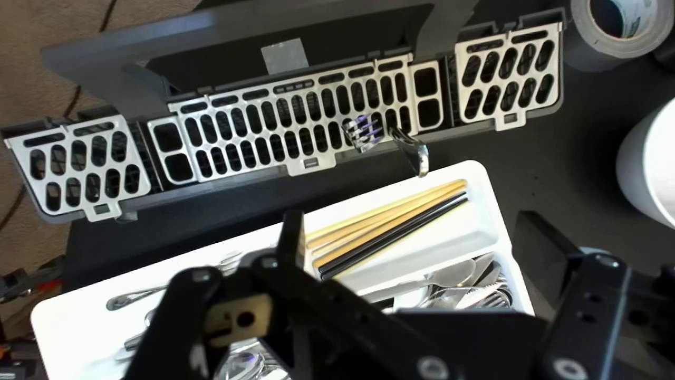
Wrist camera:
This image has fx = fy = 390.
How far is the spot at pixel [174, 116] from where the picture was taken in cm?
30.6 cm
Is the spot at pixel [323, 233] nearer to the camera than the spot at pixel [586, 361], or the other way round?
The spot at pixel [586, 361]
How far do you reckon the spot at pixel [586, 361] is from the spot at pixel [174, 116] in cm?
30.7 cm
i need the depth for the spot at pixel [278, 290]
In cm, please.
10.3 cm
